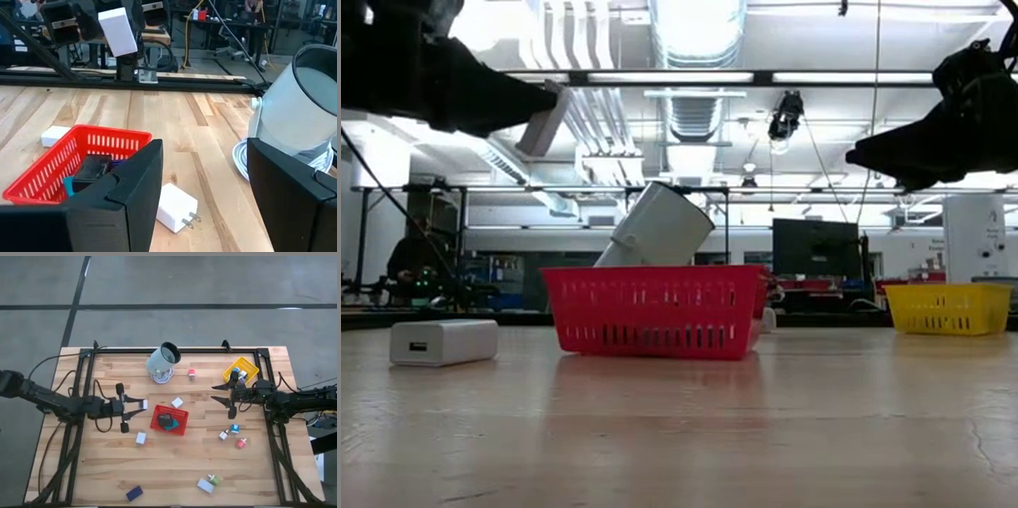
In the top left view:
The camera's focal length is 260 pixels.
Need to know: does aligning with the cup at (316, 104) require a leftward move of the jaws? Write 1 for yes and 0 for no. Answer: 0
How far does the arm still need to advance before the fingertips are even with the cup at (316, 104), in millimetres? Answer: 165 mm ahead.
